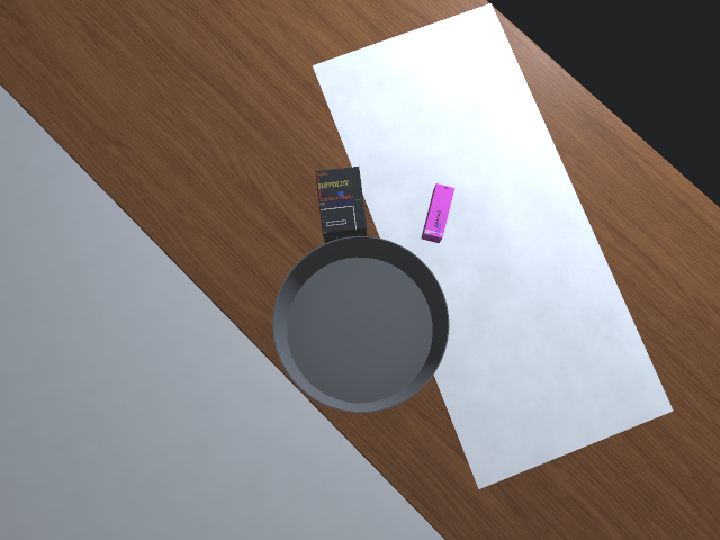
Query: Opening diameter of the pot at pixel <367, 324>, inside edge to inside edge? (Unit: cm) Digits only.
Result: 19.9
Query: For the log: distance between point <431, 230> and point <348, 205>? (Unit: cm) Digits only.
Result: 14.3
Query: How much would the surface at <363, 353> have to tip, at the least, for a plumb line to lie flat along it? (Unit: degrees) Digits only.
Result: 90
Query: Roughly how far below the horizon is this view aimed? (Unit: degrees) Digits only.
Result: 81
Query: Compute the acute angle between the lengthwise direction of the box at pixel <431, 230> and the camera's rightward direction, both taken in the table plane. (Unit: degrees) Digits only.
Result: 75
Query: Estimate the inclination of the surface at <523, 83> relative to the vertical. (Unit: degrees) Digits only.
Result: 89
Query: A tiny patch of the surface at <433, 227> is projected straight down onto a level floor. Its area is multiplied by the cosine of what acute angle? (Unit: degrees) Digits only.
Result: 0
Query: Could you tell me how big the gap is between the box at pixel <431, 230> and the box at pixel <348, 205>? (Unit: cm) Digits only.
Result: 7.7
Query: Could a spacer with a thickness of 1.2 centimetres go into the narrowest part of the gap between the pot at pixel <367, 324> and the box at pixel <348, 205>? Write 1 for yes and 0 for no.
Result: 0
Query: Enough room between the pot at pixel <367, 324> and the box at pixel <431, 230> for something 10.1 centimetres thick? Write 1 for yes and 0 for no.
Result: 0
